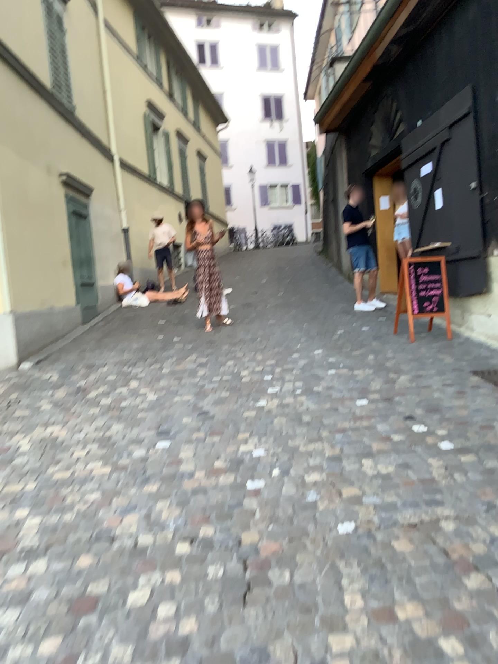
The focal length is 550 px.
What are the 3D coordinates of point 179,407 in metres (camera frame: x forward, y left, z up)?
(4.47, 0.56, -0.67)

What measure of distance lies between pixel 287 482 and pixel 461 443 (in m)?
1.16

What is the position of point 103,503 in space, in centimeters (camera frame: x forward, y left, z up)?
(296, 78, -96)

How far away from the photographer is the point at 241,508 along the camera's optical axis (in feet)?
9.22

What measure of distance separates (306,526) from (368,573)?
1.44 feet

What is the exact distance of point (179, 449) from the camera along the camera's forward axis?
363cm

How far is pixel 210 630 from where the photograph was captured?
1.96 metres

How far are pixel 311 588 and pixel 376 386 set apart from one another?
8.86ft

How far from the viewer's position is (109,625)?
6.64 ft

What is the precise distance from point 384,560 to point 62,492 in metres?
1.81

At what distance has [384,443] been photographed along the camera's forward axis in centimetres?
350

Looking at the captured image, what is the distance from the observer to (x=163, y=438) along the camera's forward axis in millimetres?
3824

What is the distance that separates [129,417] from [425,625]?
9.34 ft

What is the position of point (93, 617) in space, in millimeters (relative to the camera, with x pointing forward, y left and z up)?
(2072, 581, -1100)

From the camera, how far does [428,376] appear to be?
4.84 meters

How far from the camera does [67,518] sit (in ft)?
9.26

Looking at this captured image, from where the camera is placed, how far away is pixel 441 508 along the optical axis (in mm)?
2668
